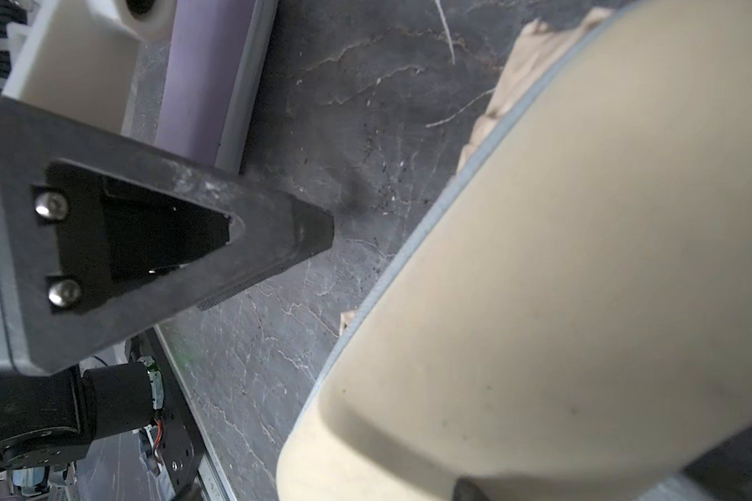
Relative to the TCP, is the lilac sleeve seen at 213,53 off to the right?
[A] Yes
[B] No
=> B
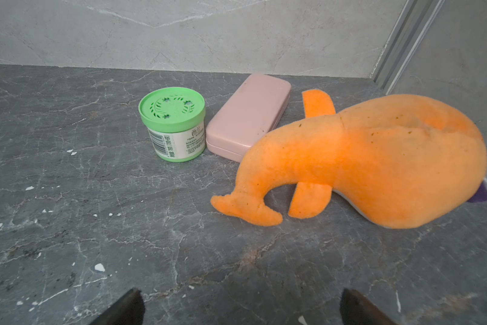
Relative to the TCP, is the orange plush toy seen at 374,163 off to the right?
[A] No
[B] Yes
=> B
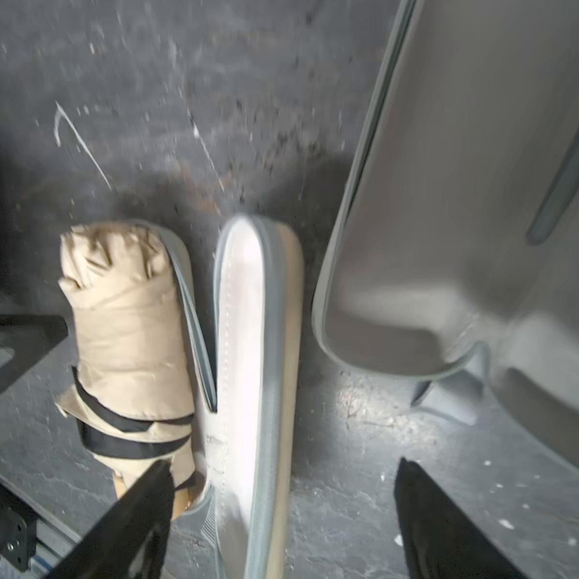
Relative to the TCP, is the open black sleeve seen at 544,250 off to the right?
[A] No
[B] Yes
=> B
